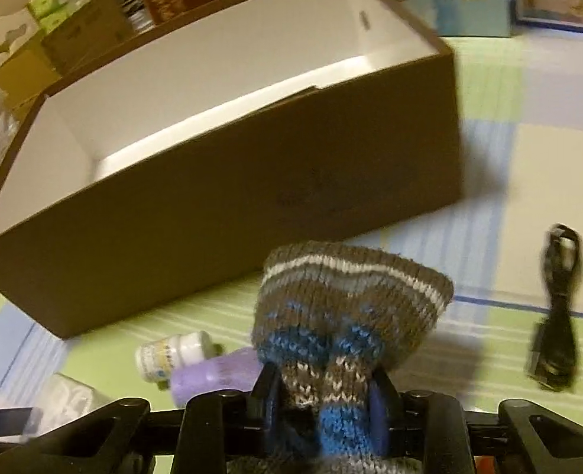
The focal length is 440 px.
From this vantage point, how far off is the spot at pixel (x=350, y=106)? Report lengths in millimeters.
225
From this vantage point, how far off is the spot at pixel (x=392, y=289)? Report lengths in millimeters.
141
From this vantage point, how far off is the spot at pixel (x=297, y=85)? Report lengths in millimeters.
451
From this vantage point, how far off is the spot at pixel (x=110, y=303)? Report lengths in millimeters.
307
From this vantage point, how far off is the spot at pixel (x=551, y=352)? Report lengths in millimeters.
195
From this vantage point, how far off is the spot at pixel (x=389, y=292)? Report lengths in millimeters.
140
